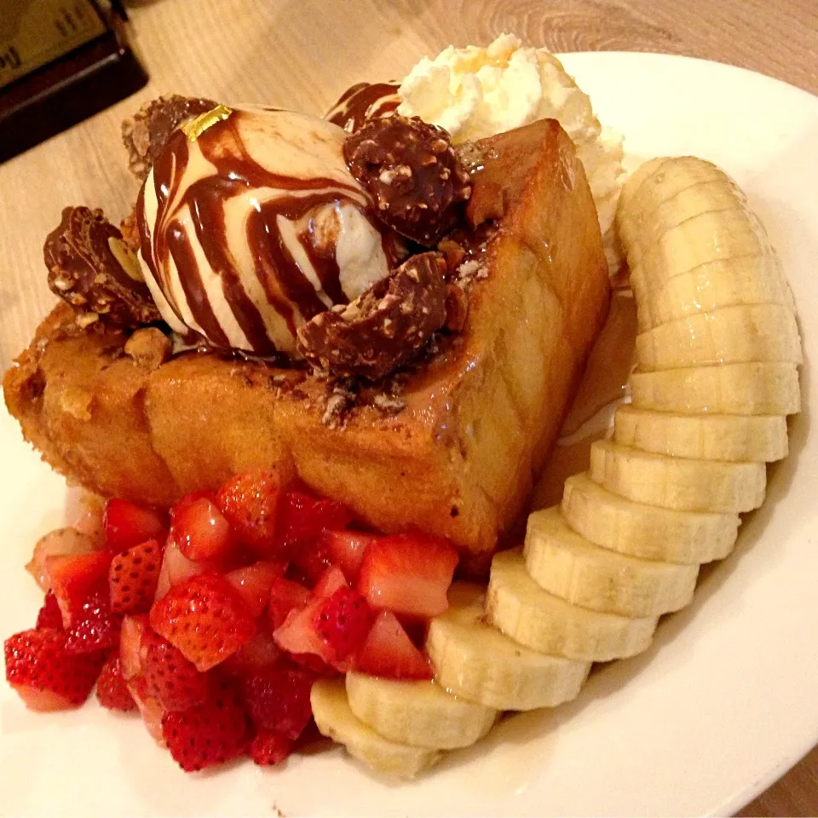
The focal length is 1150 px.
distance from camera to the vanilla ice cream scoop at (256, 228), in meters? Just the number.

0.233

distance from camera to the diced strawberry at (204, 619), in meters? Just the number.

0.234

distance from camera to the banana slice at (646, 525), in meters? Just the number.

0.221

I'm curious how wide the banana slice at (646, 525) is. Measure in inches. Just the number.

1.3

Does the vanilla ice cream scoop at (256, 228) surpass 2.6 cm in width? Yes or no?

Yes.

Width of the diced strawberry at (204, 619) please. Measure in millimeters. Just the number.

18

